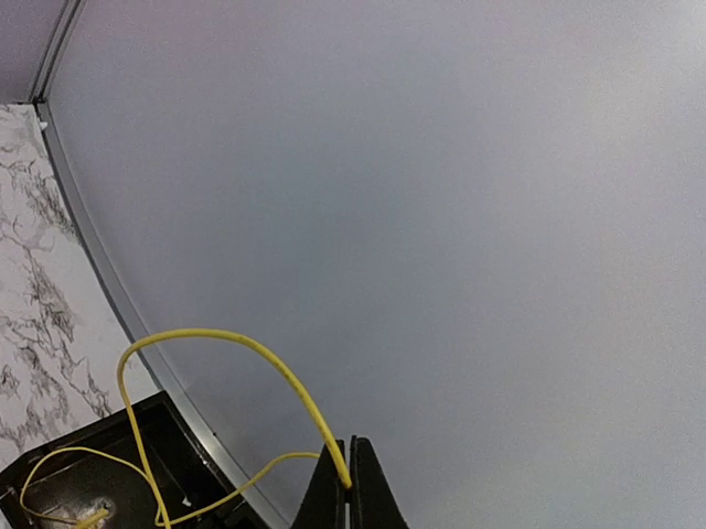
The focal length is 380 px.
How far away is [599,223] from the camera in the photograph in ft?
0.633

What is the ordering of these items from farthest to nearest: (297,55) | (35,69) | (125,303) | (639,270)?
1. (35,69)
2. (125,303)
3. (297,55)
4. (639,270)

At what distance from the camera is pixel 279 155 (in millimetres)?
286

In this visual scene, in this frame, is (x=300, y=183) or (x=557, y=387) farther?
(x=300, y=183)

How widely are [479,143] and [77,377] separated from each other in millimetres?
409

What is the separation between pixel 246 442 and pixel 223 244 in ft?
0.685

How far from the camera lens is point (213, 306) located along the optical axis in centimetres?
34.6

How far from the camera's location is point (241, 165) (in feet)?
0.997

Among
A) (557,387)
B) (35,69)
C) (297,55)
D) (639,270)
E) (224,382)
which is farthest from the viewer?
(35,69)

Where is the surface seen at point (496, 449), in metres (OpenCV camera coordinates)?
(0.113, 0.139, 0.243)

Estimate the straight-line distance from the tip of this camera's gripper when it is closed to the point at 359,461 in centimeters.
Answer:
1.7

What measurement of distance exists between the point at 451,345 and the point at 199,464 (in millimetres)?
231

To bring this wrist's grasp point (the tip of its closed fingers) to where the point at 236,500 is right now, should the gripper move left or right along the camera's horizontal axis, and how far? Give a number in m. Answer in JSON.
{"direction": "left", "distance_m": 0.092}

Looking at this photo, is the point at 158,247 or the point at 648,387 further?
the point at 158,247

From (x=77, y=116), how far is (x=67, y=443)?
0.458 m

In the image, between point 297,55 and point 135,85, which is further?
point 135,85

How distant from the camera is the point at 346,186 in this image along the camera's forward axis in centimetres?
26.5

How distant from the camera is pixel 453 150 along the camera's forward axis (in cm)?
22.7

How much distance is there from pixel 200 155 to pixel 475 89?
9.53 inches

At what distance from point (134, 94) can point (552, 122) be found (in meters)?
0.418

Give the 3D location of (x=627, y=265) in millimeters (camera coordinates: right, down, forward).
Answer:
(173, 2, 188)

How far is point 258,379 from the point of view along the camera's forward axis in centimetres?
33.4

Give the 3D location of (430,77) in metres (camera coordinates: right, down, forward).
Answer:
(0.057, -0.120, 0.225)

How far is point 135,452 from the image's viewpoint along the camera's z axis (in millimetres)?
300

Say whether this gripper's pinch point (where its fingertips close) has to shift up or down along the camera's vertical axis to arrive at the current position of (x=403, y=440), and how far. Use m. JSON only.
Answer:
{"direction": "down", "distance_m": 0.090}

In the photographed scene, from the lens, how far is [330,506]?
0.207 ft

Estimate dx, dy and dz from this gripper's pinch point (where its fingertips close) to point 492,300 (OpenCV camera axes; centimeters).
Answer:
(9.4, -2.7, 13.8)
